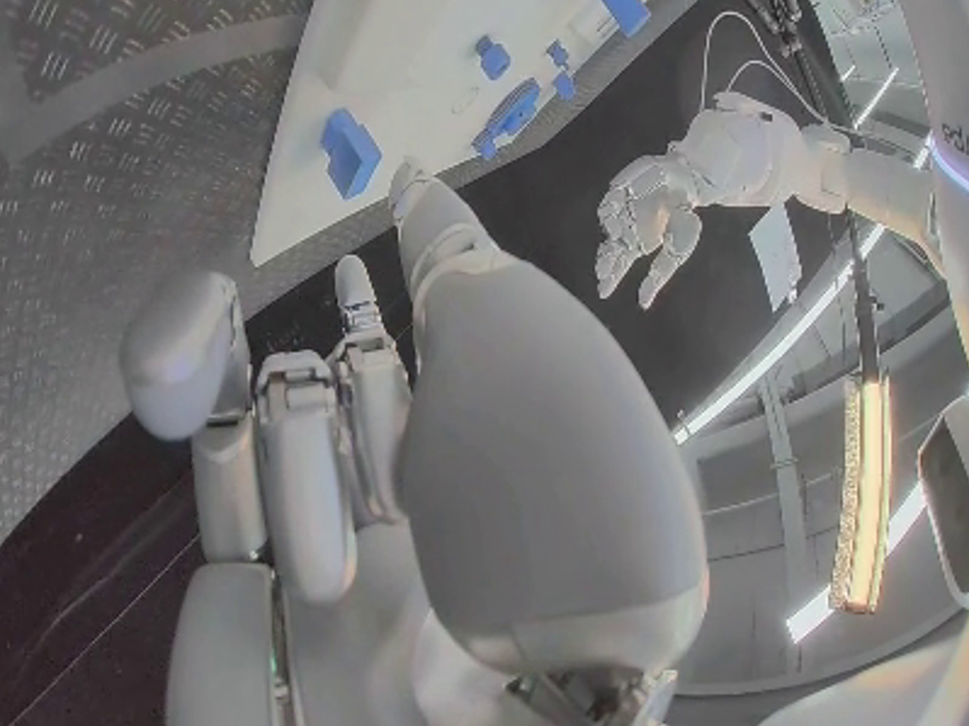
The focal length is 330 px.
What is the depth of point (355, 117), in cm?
14.1
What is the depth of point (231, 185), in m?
0.117
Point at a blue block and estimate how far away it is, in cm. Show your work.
Pixel: (353, 154)
Opposite edges: (329, 163), (371, 138)
Size in the image = √((371 − 329)² + (163 − 138)²) = 49 px
Real size ≈ 2.0 cm
Depth = focal length × real size ÷ size in the image = 330 × 2.0 ÷ 49 = 13.5 cm
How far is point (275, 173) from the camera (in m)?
0.128
